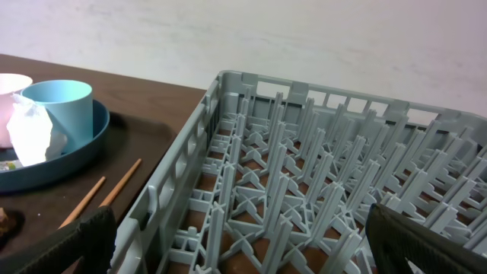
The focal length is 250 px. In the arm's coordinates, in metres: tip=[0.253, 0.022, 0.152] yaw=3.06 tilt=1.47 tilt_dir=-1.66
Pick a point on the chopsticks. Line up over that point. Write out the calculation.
Chopsticks: pixel (115, 192)
Where the gripper would land: below the image
Gap right in the image ≈ -0.137 m
Gap up in the image ≈ 0.155 m
Image right, in the arm's axes = (cos(yaw), sin(yaw)) = (cos(3.06), sin(3.06)) = (-0.997, 0.082)
Image up, in the arm's axes = (-sin(yaw), cos(yaw)) = (-0.082, -0.997)
Move = gap right × image right + gap up × image up = -0.137 × (-0.997, 0.082) + 0.155 × (-0.082, -0.997) = (0.124, -0.166) m
New position = tip + move = (0.253, 0.022) + (0.124, -0.166) = (0.377, -0.144) m
Distance to move = √(0.124² + (-0.166)²) = 0.207 m
Lined up before the move (within 0.02 m)? 0.207 ≥ 0.02, so no
